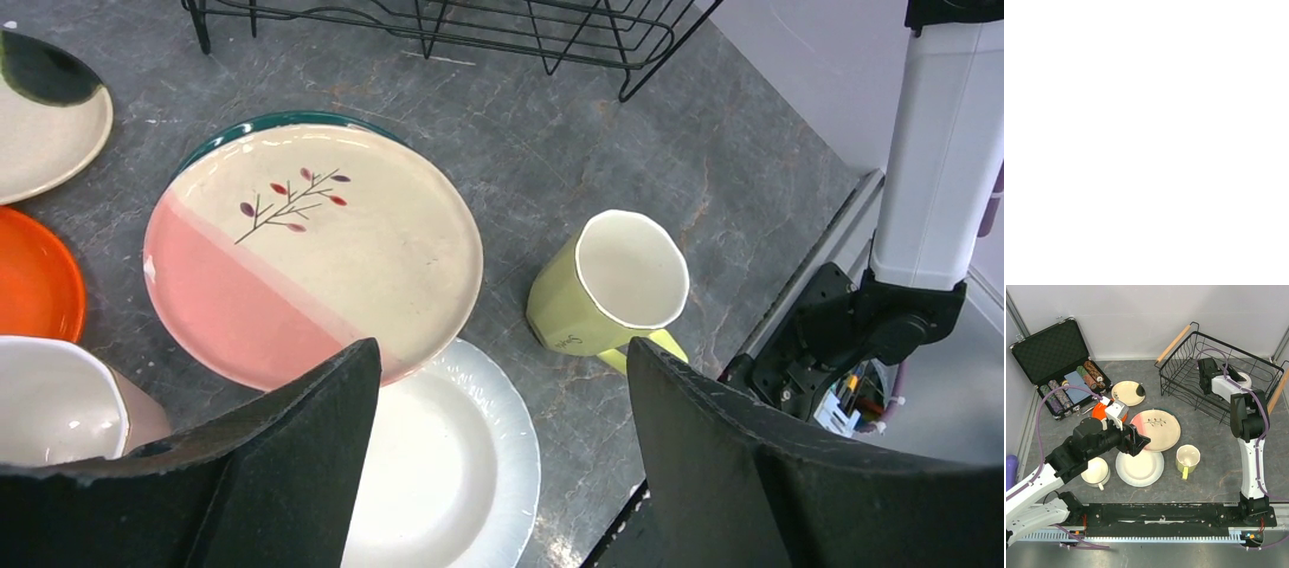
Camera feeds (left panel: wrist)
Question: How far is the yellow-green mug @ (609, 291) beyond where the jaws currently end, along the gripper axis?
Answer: About 15.1 cm along the axis.

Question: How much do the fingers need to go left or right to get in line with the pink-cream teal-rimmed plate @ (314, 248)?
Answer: From here, 12.7 cm left.

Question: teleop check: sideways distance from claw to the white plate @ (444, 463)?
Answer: Probably 4.2 cm left.

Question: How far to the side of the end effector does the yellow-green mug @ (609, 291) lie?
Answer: For the yellow-green mug @ (609, 291): 7.4 cm right.

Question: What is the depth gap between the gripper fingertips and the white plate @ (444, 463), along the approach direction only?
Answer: Roughly 4.5 cm ahead of the tips.

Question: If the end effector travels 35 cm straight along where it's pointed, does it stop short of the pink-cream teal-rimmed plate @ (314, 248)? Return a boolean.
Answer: False

